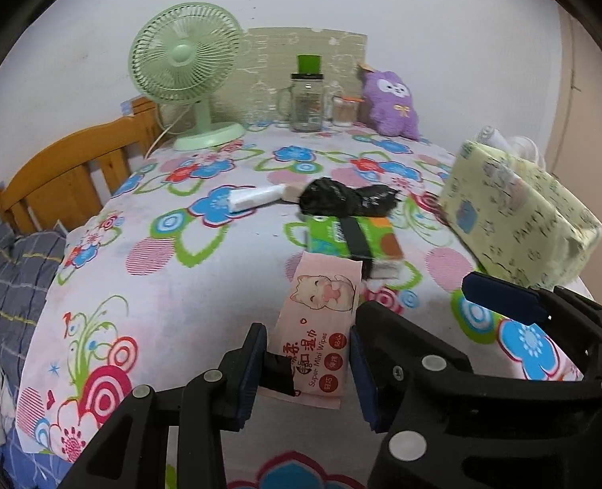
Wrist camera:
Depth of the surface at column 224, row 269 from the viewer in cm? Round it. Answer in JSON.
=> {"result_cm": 20}
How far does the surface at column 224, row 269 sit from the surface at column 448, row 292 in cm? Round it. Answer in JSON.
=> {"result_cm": 19}
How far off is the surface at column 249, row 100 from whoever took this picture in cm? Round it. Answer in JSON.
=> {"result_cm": 57}
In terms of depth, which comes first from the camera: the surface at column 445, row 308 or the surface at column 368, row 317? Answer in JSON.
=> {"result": "surface at column 368, row 317"}
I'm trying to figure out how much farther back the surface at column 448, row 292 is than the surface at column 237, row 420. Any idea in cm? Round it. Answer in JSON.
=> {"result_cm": 12}
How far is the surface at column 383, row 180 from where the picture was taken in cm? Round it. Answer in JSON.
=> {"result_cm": 33}
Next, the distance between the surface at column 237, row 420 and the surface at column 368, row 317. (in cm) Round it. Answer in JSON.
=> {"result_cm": 6}
